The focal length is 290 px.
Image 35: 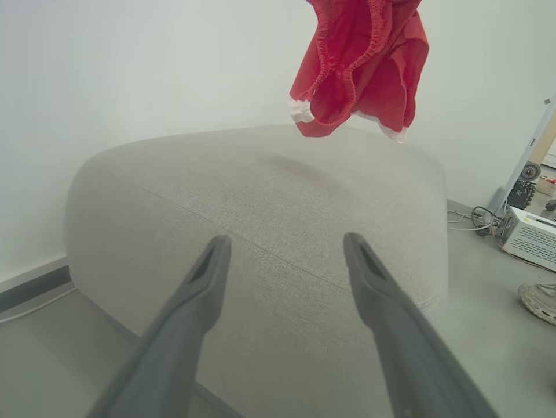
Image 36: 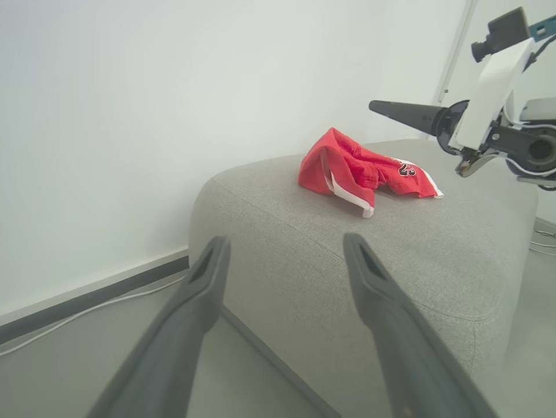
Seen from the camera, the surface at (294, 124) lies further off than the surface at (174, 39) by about 337 millimeters.
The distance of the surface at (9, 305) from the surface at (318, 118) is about 875 millimeters.
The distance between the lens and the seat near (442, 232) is 428 millimeters.
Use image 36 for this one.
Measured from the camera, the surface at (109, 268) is 652 millimeters away.
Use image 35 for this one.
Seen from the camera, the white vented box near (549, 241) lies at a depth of 957 millimeters.
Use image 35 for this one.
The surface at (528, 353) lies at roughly 639 millimeters from the camera.
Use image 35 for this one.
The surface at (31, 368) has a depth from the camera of 447 millimeters.
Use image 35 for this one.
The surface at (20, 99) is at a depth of 419 millimeters.
